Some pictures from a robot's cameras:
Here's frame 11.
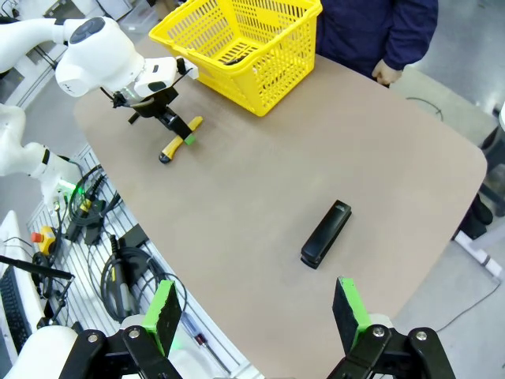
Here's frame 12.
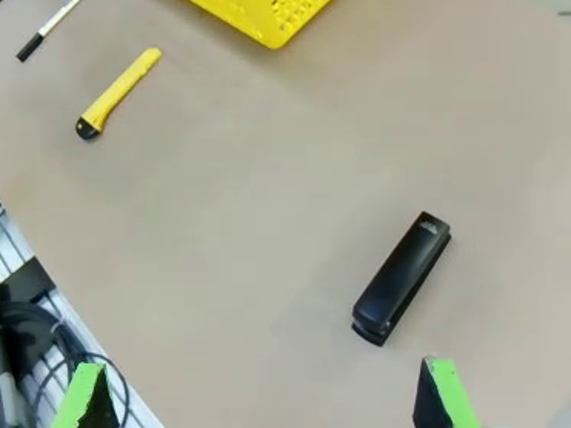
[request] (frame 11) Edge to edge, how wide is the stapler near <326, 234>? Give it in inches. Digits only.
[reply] 1.4
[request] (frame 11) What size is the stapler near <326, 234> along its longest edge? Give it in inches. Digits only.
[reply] 4.7
